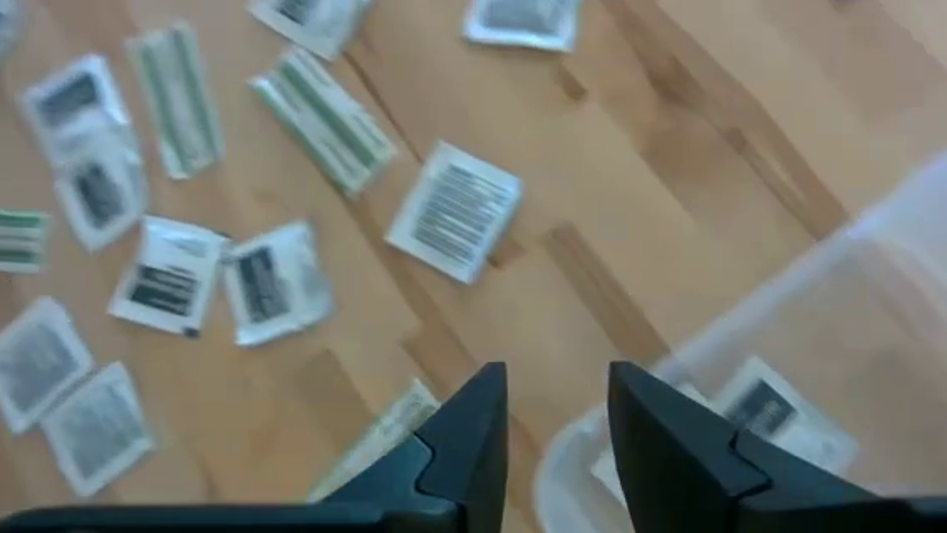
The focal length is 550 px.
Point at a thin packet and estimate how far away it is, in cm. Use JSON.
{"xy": [533, 24], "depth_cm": 27.3}
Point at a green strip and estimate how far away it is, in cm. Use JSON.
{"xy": [289, 72], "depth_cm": 29.1}
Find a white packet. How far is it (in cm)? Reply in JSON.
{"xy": [161, 295], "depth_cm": 28.3}
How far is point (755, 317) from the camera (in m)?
0.240
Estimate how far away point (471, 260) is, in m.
0.260
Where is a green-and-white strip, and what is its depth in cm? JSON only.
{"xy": [165, 51], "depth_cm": 30.5}
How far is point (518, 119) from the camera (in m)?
0.269
